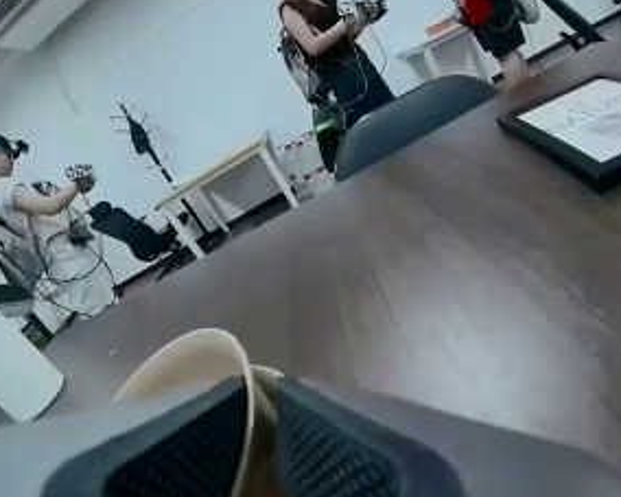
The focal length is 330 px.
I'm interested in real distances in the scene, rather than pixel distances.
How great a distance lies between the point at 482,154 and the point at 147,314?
47.3 centimetres

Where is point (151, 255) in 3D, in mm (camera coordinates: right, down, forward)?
(-1457, 81, 2843)

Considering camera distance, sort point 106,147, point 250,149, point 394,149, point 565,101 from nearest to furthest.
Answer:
point 565,101
point 394,149
point 250,149
point 106,147

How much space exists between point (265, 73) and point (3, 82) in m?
2.919

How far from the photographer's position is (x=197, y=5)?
2.393 m

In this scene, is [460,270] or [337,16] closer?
[460,270]

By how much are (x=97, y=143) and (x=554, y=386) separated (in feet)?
11.991

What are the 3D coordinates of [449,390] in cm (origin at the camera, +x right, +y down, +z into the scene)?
(6.8, 7.0, 15.5)

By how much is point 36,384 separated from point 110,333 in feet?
0.445

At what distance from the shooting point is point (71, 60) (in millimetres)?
2435

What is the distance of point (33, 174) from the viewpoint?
2.829 metres

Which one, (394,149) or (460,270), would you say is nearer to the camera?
(460,270)

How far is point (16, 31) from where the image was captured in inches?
70.94

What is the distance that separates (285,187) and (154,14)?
2.099m

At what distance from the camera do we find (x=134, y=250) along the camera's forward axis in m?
2.747

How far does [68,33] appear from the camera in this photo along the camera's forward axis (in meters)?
2.322

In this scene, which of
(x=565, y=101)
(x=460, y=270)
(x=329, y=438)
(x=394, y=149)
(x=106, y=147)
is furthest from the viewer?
(x=106, y=147)

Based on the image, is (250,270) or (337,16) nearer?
(250,270)

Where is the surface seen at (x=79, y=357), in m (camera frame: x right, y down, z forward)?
(-0.341, 0.174, 0.421)

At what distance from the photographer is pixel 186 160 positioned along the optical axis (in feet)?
9.734

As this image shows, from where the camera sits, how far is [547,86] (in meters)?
0.369

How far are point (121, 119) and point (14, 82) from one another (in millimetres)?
1410

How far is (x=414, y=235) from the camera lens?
0.922 ft
